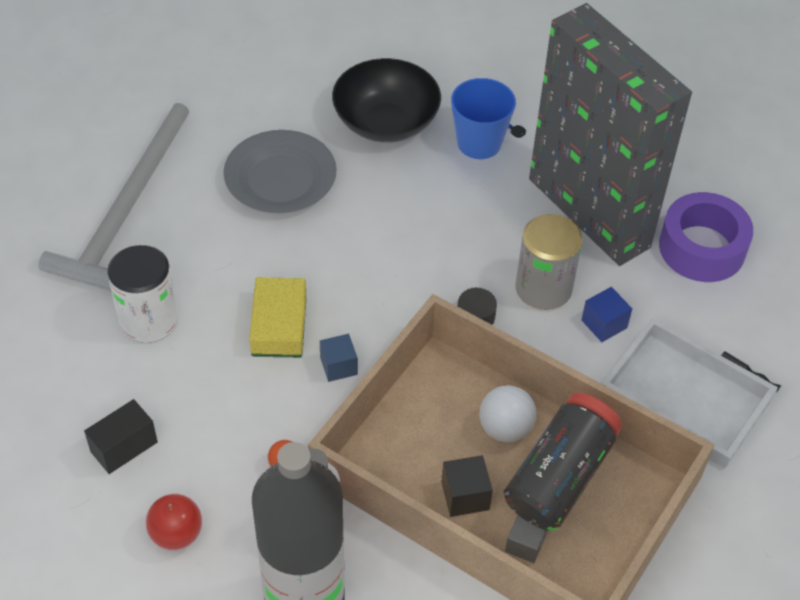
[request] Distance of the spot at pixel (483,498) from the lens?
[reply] It's roughly 1.55m from the lens.
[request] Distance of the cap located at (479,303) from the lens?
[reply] It's roughly 1.73m from the lens.
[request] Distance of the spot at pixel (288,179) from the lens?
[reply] It's roughly 1.88m from the lens.
